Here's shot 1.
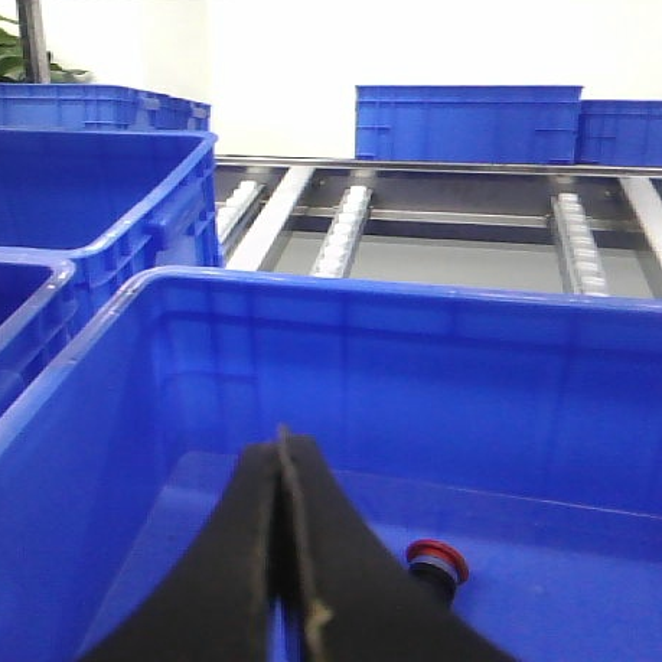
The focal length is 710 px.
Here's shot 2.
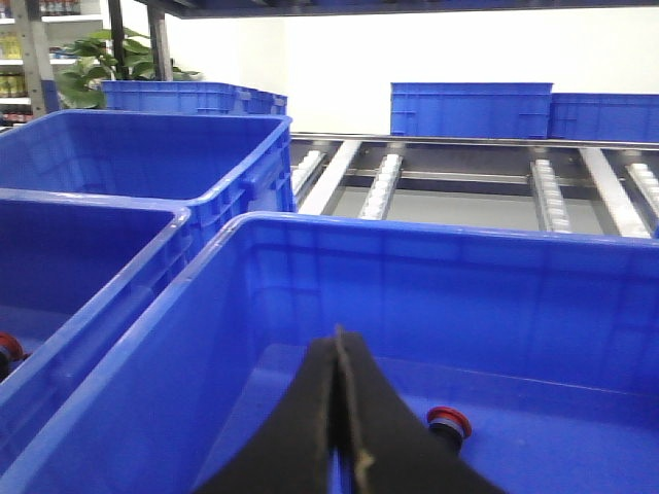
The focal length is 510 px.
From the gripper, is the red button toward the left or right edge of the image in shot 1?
right
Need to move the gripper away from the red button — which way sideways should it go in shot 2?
left
